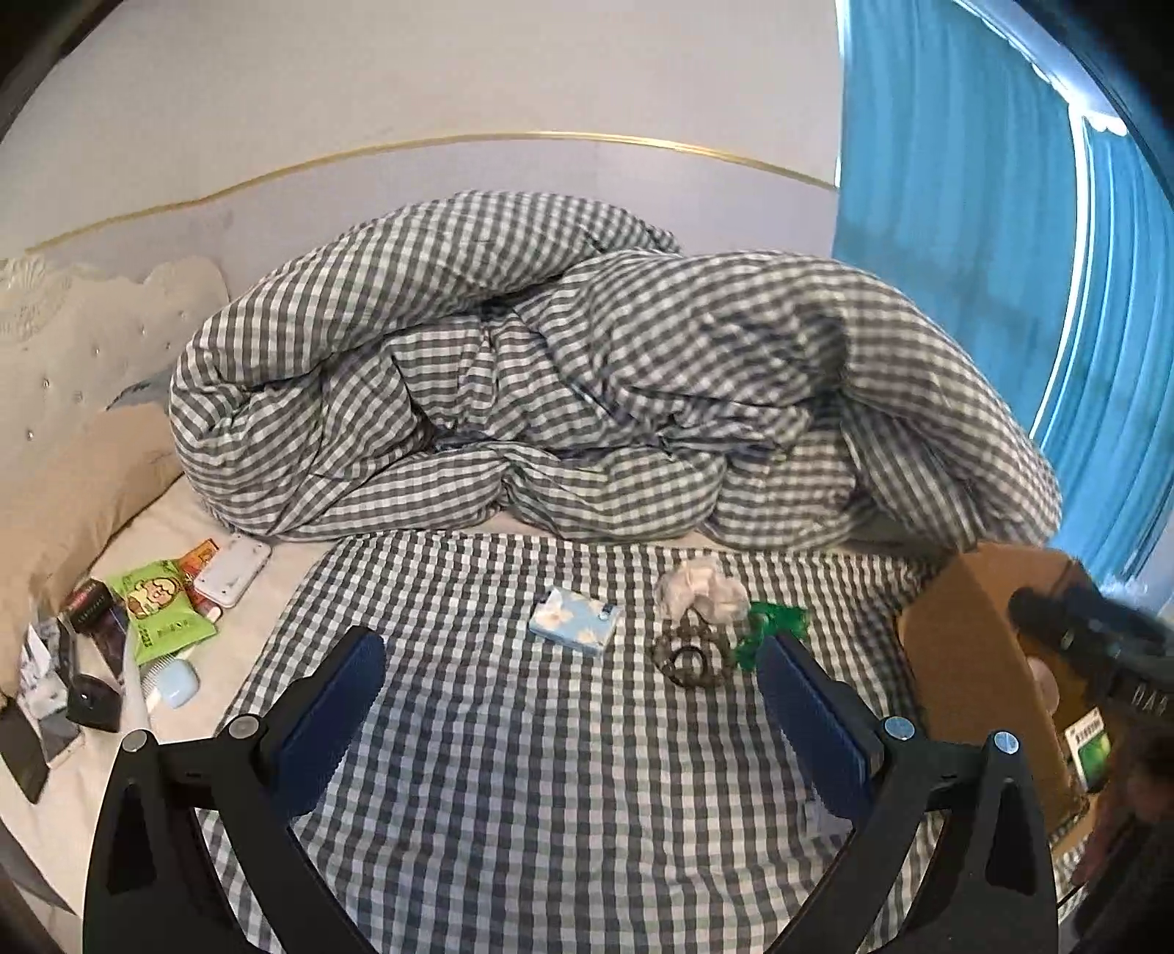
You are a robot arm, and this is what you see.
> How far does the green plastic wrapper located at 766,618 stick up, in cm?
~3.5 cm
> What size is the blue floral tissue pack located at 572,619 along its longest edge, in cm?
~7.7 cm
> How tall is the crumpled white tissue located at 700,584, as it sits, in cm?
~5.6 cm
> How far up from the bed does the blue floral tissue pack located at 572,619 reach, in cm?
~2.1 cm
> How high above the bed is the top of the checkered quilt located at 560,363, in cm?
~35.1 cm
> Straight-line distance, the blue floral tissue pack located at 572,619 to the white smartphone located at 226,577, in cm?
~40.4 cm
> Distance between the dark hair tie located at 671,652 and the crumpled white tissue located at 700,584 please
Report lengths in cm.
~7.0 cm
